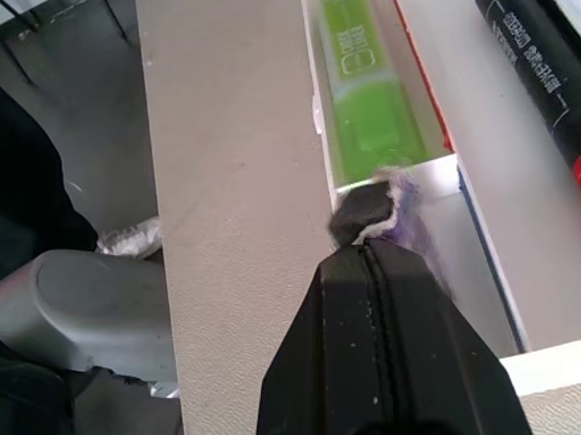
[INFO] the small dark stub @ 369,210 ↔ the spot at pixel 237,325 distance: 9.7 cm
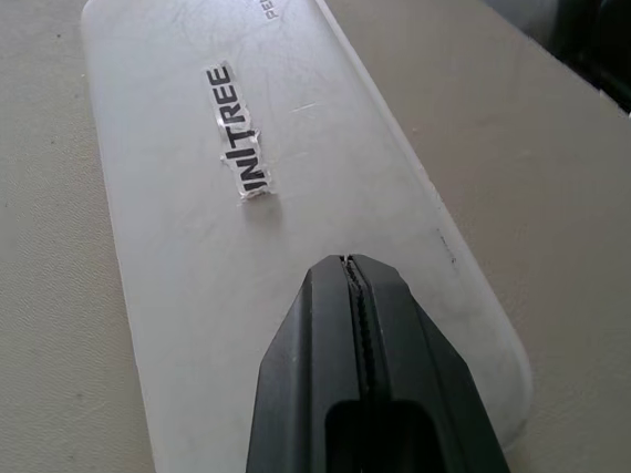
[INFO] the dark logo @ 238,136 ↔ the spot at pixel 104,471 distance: 9.5 cm
